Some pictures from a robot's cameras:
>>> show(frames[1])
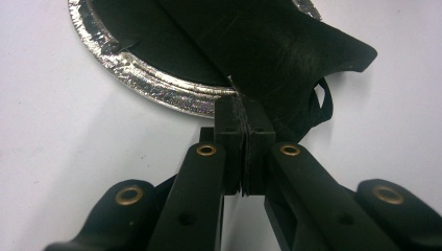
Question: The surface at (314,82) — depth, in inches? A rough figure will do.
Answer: Roughly 4 inches.

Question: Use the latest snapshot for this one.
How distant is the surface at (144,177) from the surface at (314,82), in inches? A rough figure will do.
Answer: Roughly 3 inches.

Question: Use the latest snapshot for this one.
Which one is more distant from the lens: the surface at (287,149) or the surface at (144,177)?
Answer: The surface at (144,177).

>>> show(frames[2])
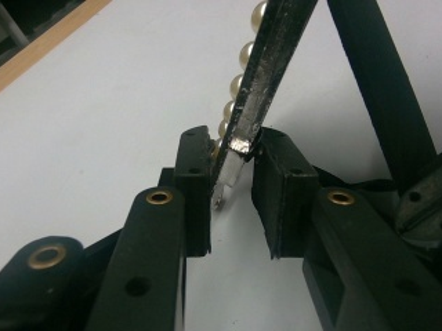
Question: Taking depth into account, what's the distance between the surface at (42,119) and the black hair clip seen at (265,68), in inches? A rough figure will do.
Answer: Roughly 10 inches.

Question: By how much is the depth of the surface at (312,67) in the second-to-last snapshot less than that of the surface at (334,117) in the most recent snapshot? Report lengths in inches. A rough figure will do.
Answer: 4 inches.

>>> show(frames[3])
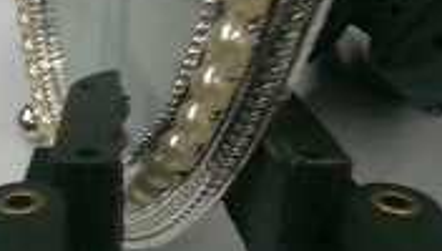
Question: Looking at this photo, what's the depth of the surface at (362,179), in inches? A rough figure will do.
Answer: Roughly 6 inches.

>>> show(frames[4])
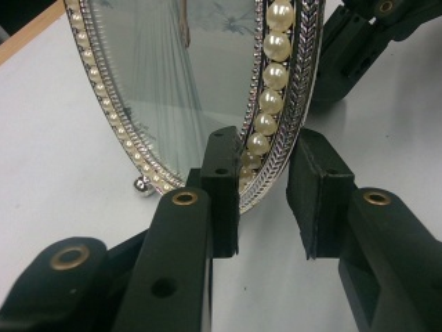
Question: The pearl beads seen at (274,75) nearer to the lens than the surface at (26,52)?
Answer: Yes.

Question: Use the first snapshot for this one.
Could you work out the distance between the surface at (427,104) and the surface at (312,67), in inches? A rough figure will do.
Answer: Roughly 3 inches.

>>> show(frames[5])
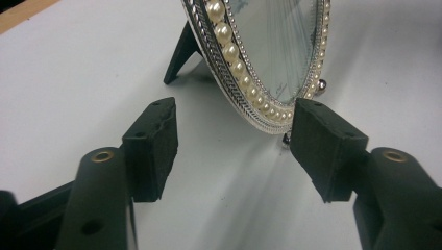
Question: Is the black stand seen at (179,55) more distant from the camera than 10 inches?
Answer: No.

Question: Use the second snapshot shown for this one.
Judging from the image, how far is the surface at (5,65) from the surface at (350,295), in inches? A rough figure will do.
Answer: Roughly 19 inches.

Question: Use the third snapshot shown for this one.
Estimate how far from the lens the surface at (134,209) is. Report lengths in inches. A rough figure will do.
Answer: Roughly 4 inches.

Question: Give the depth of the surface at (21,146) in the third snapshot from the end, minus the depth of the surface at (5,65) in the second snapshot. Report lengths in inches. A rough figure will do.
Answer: -9 inches.

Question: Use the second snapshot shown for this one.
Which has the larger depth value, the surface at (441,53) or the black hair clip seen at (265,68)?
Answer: The surface at (441,53).

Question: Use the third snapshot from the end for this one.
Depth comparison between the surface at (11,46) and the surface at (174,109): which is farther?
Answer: The surface at (11,46).

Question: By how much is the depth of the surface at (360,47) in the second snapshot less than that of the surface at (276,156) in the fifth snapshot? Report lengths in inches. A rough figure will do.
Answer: 2 inches.

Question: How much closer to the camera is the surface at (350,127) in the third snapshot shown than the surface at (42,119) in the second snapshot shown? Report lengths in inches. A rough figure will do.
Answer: 4 inches.

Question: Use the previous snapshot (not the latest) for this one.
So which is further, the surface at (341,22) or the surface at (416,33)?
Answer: The surface at (416,33).

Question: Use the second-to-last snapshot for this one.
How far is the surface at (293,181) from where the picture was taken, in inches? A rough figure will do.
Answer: Roughly 4 inches.

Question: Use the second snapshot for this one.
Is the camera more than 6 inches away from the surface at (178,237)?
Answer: No.

